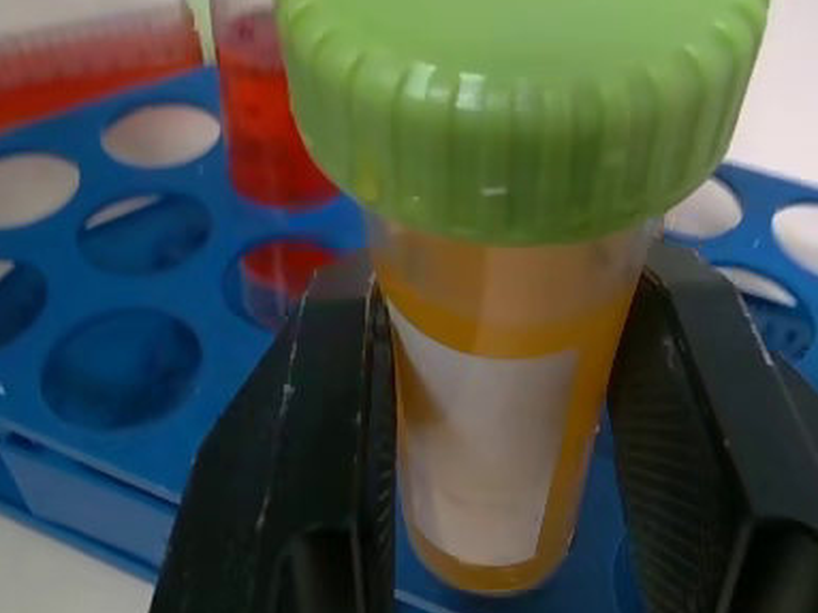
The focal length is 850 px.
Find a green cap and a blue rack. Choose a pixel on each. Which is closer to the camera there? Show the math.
Green cap: at (522, 20), depth ≈ 5.6 cm
Blue rack: at (56, 404), depth ≈ 14.8 cm
Compare the depths: 5.6 < 14.8
Closer to the camera: green cap
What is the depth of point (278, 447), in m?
0.064
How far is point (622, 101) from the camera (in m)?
0.053
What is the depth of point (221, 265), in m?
0.176
